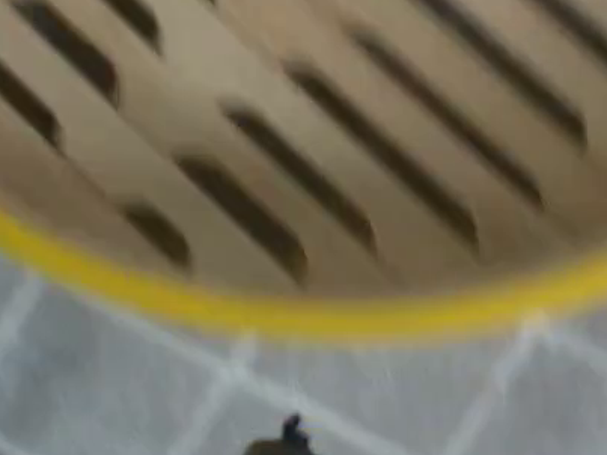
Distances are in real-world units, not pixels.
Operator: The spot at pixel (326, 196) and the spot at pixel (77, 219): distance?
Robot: The distance is about 4.9 centimetres.
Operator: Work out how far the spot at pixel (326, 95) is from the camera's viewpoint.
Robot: Estimated at 27.3 centimetres.
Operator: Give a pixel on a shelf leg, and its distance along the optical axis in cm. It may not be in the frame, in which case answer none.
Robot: none
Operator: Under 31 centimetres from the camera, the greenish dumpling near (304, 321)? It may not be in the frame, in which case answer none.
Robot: none
